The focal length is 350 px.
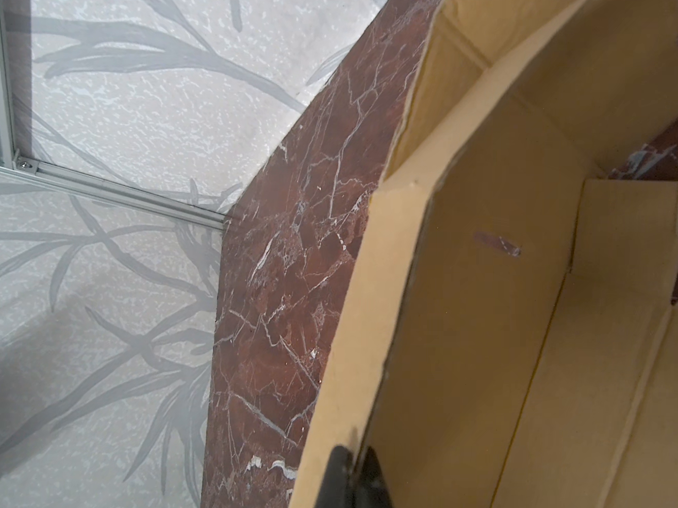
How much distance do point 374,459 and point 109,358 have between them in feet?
2.44

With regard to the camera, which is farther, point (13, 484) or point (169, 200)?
point (169, 200)

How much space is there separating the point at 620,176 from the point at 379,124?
245mm

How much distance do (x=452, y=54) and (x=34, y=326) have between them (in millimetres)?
781

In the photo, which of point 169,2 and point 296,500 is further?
point 169,2

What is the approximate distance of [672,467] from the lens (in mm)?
142

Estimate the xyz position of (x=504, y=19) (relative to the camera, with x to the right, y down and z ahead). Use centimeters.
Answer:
(5.3, -7.0, 11.2)

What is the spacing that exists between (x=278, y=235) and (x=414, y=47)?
0.31 meters

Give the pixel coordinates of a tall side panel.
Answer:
[481,300]

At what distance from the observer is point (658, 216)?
162 millimetres

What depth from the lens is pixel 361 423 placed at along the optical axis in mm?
86

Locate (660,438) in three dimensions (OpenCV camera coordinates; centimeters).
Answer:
(14.1, 7.6, 14.7)

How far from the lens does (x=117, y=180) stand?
0.75 m

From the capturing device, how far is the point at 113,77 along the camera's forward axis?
1.792 feet

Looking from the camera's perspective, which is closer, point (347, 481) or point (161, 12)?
point (347, 481)

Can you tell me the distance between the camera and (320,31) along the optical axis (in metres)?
0.49

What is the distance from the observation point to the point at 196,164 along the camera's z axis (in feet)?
2.36

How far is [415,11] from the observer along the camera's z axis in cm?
37.4
